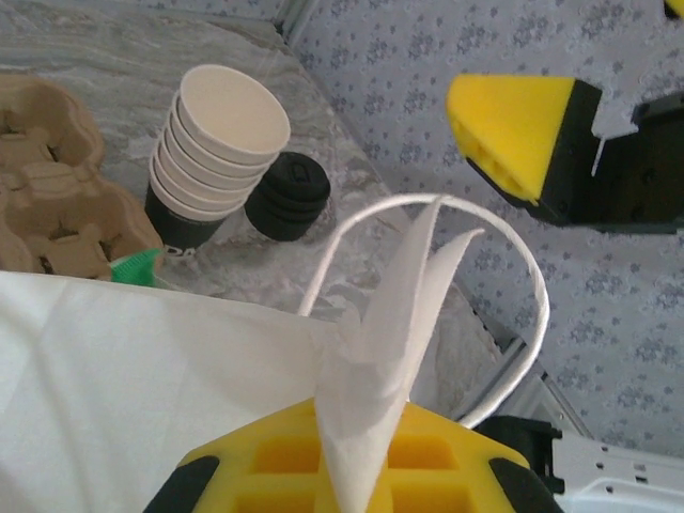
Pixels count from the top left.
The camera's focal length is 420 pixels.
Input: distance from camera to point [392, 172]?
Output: 78.4 centimetres
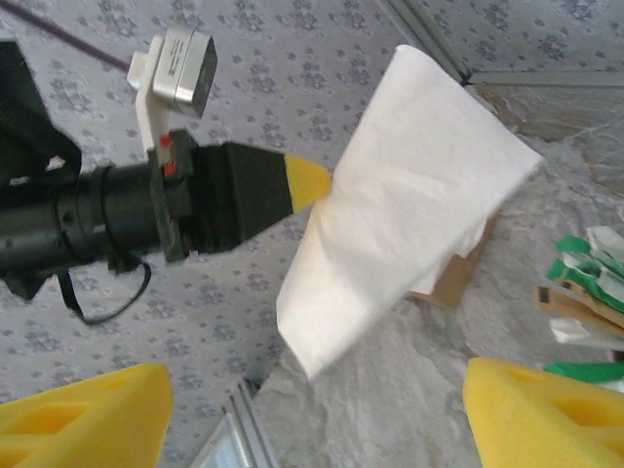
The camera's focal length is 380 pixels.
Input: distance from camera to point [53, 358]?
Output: 59.3 centimetres
